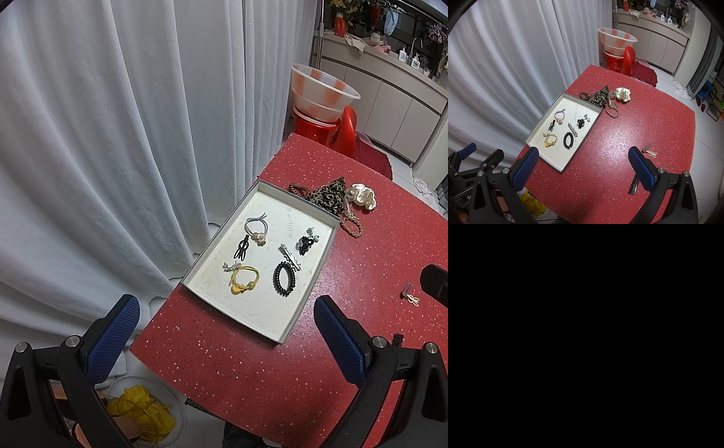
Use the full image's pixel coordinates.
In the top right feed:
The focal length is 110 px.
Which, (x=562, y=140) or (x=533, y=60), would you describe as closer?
(x=562, y=140)

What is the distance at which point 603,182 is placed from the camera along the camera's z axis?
321 millimetres

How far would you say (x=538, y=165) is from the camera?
14.76 inches

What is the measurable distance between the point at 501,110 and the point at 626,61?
3.184ft

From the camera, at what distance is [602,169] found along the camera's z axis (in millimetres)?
345

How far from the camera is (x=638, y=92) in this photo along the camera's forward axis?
0.488 metres

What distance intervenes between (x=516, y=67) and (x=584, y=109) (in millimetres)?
414

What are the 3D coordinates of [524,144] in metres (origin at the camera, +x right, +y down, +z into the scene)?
(-0.474, 0.215, 0.744)

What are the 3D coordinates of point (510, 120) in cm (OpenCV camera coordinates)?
(-41.5, 1.8, 50.6)

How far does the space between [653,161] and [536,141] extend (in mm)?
492

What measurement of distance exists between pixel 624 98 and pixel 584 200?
446 millimetres

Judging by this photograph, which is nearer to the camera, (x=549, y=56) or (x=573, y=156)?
(x=573, y=156)

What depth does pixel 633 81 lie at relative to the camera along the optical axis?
1.723ft

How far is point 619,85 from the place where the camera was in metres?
0.522

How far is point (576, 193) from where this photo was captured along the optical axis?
0.310 m

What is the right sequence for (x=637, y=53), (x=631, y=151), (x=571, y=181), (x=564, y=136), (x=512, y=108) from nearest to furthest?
(x=631, y=151)
(x=571, y=181)
(x=564, y=136)
(x=512, y=108)
(x=637, y=53)

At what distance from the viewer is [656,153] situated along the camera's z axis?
335mm
